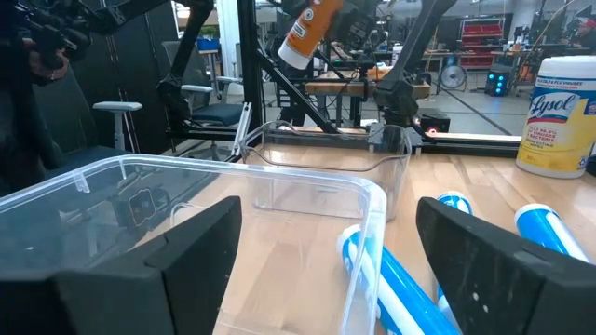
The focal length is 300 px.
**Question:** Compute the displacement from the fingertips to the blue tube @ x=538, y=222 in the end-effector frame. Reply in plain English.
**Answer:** The fingertips will meet the blue tube @ x=538, y=222 after a gripper-frame move of 11 inches to the right, 5 inches down and 9 inches forward.

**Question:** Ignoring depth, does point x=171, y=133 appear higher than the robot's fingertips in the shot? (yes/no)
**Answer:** Yes.

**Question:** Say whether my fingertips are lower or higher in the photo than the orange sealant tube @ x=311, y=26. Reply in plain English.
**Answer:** In the photo, the fingertips appear lower than the orange sealant tube @ x=311, y=26.

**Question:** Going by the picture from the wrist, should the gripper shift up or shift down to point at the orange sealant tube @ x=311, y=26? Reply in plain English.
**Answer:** In the camera picture, the vertical way to aim at the orange sealant tube @ x=311, y=26 is up.

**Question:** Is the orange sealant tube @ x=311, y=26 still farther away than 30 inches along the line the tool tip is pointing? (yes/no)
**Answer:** No.

